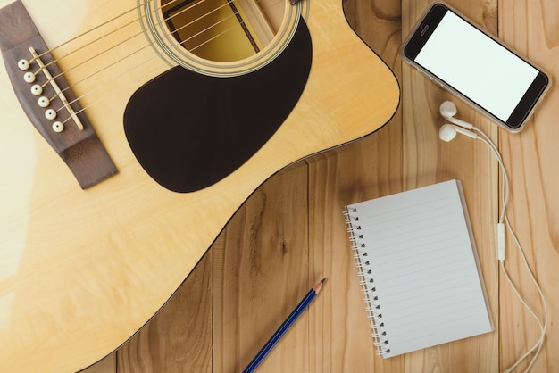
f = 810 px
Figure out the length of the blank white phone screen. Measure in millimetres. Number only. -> 104
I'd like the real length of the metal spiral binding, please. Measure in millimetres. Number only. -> 141
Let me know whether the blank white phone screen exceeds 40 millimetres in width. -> Yes
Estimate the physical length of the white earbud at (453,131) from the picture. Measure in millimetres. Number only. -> 38
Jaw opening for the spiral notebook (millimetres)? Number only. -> 109
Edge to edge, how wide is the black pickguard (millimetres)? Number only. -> 92
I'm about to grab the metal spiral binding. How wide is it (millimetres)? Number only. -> 12
